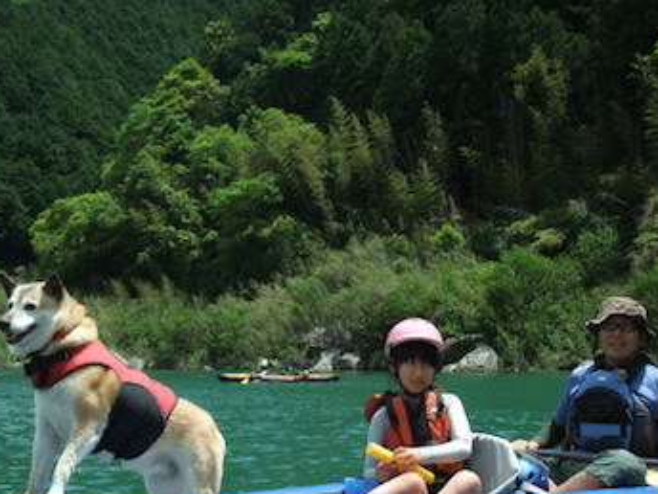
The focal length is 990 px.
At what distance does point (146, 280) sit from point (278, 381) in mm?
19486

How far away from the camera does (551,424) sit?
255 inches

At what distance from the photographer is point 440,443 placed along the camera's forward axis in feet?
16.0

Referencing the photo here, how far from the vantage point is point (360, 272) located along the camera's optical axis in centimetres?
3469

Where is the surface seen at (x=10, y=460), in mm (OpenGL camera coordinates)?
(-3470, -2322, -10477)

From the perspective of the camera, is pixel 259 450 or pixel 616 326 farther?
pixel 259 450

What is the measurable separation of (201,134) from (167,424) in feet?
144

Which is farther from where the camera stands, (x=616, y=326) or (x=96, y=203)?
(x=96, y=203)

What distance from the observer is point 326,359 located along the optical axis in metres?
32.5

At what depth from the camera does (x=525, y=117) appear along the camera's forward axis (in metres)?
38.0

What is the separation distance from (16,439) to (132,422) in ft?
30.4

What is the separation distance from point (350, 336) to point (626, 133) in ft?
38.3

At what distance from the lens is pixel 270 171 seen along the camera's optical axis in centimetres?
4197

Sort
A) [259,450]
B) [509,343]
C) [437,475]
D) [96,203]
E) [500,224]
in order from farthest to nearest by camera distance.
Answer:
1. [96,203]
2. [500,224]
3. [509,343]
4. [259,450]
5. [437,475]

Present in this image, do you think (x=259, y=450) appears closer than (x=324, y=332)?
Yes

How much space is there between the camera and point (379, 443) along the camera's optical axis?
497 cm

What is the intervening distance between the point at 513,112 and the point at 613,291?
11.1m

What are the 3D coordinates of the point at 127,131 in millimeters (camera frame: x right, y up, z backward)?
(-11077, 6351, -54038)

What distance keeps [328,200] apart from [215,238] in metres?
5.35

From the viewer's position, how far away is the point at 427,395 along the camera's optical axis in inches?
192

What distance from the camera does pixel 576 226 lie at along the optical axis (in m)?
33.1

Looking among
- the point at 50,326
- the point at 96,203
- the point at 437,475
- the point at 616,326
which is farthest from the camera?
the point at 96,203

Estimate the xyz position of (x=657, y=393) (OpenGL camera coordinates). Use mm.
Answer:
(1985, -891, -6106)
